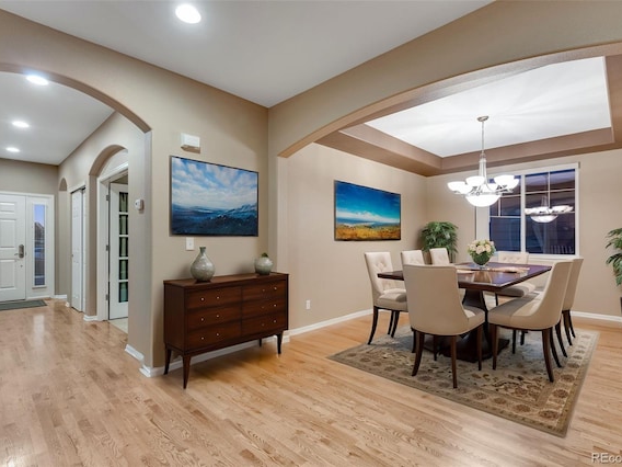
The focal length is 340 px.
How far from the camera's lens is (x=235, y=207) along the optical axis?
3610 mm

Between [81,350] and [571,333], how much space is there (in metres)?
5.60

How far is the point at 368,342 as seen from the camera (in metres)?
3.80

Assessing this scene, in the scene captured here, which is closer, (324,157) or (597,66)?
(597,66)

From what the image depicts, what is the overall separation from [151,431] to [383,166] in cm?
491

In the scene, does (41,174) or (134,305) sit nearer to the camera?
(134,305)

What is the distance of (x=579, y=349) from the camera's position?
354 centimetres

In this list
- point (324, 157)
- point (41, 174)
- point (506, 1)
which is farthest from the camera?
point (41, 174)

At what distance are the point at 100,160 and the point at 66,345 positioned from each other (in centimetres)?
240

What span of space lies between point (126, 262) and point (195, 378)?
9.45 ft

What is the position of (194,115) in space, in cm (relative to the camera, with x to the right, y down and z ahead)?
(-114, -116, 330)

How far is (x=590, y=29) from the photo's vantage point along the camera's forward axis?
1869 mm

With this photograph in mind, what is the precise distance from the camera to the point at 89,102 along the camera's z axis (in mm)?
3796

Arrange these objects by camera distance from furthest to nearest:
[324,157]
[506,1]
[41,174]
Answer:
[41,174], [324,157], [506,1]

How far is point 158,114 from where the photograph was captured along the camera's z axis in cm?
305

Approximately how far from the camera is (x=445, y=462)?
5.93 feet

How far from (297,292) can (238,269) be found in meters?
0.97

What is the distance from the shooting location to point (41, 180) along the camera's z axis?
6.72 metres

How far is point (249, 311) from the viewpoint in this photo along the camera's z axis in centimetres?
318

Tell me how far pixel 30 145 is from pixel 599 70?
24.8ft

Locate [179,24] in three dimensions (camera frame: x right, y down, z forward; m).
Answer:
(-0.95, -1.50, 2.42)

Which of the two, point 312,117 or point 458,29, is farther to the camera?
point 312,117

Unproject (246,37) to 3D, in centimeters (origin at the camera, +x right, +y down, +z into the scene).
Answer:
(-49, -149, 257)
